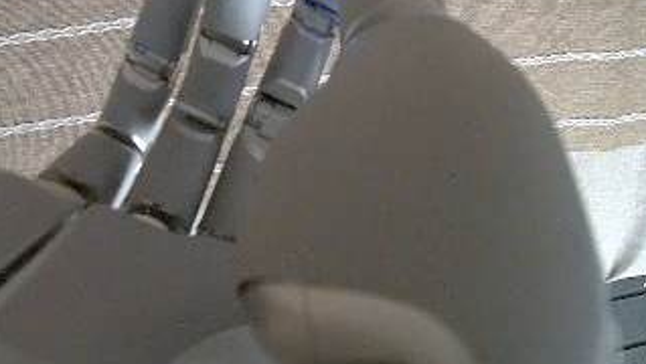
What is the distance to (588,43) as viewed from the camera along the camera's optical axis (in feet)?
2.426

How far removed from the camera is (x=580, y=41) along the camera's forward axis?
73.4 centimetres

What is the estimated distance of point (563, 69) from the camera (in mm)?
749

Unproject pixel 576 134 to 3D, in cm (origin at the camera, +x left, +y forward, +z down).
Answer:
(-43.7, 81.2, -8.1)

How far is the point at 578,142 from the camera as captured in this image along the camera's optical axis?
821 millimetres

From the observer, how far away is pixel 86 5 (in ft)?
1.720

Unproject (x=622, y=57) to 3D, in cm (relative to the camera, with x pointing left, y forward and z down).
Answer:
(-49.4, 76.7, -19.4)

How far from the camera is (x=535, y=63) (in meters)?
0.730

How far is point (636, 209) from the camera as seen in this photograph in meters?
0.930

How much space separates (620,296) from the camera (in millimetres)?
2014

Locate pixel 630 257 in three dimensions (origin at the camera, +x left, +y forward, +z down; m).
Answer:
(-0.622, 0.986, 0.136)

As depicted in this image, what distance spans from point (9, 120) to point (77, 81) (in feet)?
0.333

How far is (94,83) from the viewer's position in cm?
56.8
